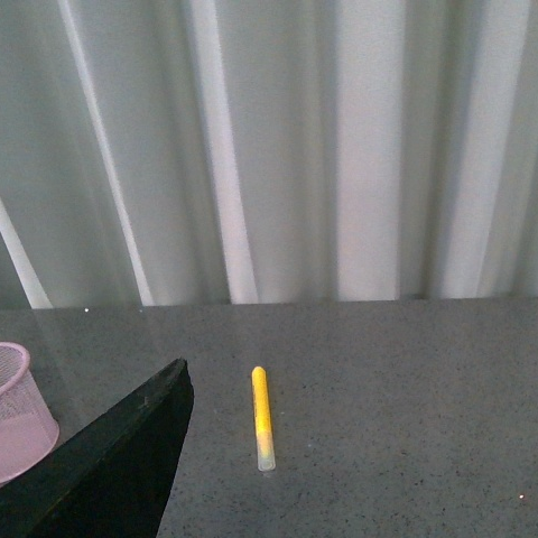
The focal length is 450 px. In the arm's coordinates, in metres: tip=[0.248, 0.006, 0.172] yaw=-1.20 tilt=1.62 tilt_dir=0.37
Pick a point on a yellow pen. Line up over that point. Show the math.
Yellow pen: at (263, 425)
Where the gripper would land: below the image
Gap right in the image ~ -0.083 m
Gap up in the image ~ 0.251 m
Image right, in the arm's axes = (cos(yaw), sin(yaw)) = (cos(-1.20), sin(-1.20)) = (0.362, -0.932)
Image up, in the arm's axes = (-sin(yaw), cos(yaw)) = (0.932, 0.362)
Move = gap right * image right + gap up * image up = -0.083 * (0.362, -0.932) + 0.251 * (0.932, 0.362) = (0.204, 0.168) m
New position = tip + move = (0.248, 0.006) + (0.204, 0.168) = (0.452, 0.174) m
Length of the move = sqrt(0.204**2 + 0.168**2) = 0.264 m
Lined up before moving (within 0.02 m)? 0.264 >= 0.02, so no
